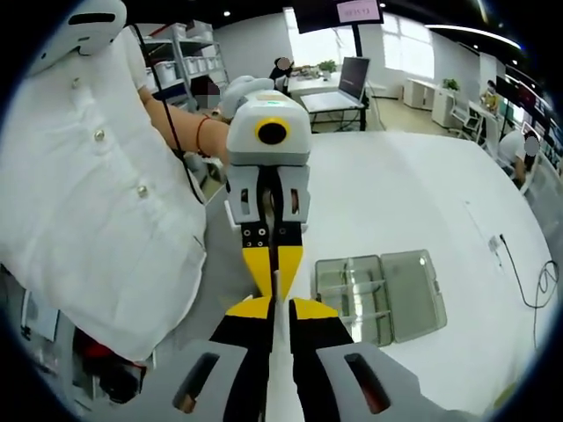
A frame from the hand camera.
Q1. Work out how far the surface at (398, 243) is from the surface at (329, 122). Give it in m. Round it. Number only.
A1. 2.95

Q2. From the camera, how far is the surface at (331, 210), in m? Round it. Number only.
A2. 0.45

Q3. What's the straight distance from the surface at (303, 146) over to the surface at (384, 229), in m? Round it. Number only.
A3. 0.33

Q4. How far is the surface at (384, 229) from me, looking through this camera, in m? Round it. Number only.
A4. 0.38

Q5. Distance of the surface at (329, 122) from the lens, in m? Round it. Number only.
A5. 2.77

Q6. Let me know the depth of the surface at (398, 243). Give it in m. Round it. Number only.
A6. 0.35

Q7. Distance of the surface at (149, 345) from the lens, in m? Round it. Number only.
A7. 0.13

